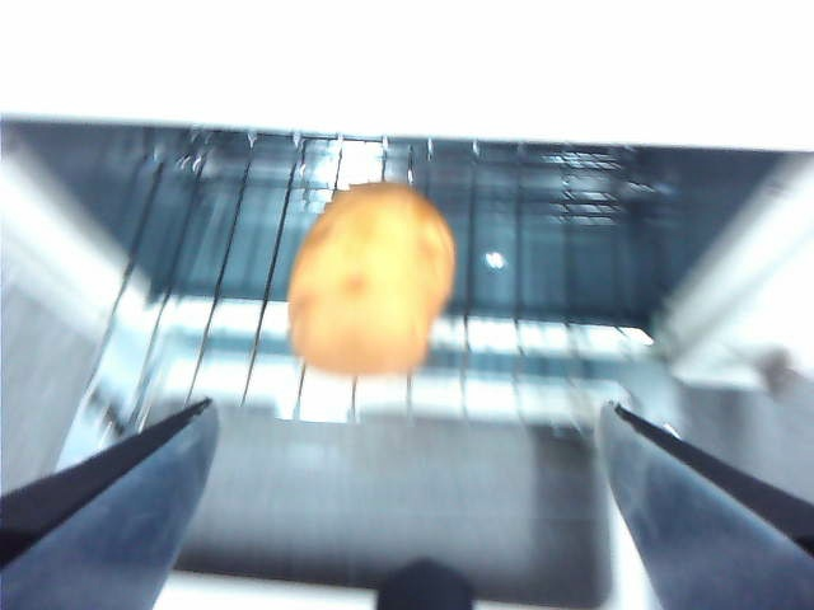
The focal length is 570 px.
If the hand keeps moving straight where it points, how far until the fingertips are level with the potato, in centimeters?
Answer: 9.0cm.
Test item: indicate whether the potato is located left or right of the gripper.
Answer: Left.
